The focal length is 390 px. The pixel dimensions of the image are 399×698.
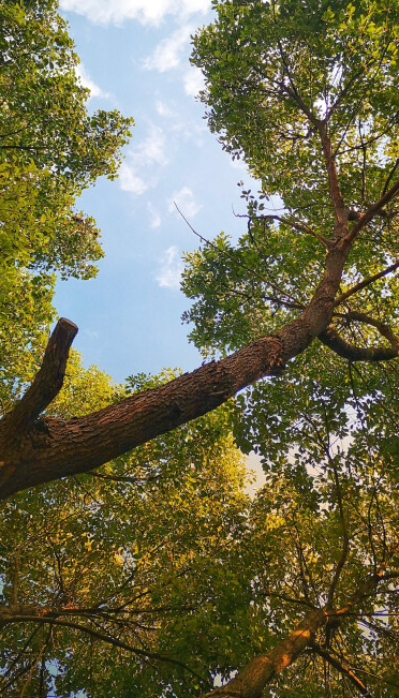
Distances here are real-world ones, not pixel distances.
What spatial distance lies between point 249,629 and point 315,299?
4659mm

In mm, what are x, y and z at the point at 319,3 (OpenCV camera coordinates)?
(2437, -7031, 7807)

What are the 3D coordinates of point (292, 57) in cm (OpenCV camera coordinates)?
(205, -644, 847)

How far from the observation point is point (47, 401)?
264 cm

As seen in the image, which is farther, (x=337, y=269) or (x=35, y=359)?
(x=35, y=359)

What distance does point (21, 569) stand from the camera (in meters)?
7.27

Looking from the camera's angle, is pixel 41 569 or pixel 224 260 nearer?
pixel 41 569

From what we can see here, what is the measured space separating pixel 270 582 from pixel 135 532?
8.32 ft

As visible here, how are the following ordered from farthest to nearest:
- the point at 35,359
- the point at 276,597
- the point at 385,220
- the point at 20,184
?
the point at 35,359 > the point at 385,220 > the point at 276,597 > the point at 20,184

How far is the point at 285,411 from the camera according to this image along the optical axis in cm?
698

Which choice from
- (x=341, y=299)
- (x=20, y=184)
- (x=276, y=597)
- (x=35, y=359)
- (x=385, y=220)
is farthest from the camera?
(x=35, y=359)

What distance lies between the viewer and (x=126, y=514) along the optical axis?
705 centimetres

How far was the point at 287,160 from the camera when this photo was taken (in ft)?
31.7

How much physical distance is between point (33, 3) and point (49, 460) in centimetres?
1160

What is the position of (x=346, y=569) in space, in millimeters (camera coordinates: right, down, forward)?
(2751, 4119, 7158)

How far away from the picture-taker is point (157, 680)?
207 inches

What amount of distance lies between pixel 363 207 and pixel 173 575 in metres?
7.62

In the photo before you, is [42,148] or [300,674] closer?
[300,674]

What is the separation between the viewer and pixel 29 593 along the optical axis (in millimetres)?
7553

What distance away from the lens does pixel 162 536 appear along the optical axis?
701cm

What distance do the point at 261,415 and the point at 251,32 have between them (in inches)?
319

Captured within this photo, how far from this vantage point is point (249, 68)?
8737mm

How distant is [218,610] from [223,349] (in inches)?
266
